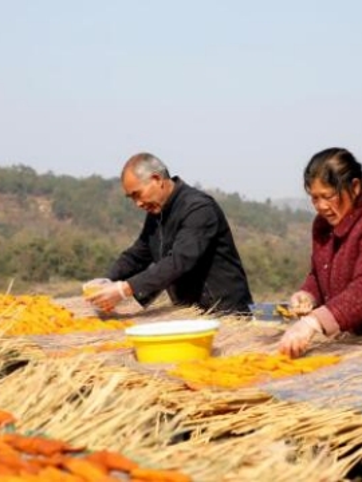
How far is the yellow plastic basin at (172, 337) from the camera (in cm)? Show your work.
Edge pixels: (125, 334), (219, 325)
True size ~ 36.0 cm
Apparent size = sqrt((219 - 125)**2 + (334 - 325)**2) = 94 px
Focal length ~ 890 px
Distance from the camera = focal length * true size / apparent size = 890 * 36.0 / 94 = 340.9 cm
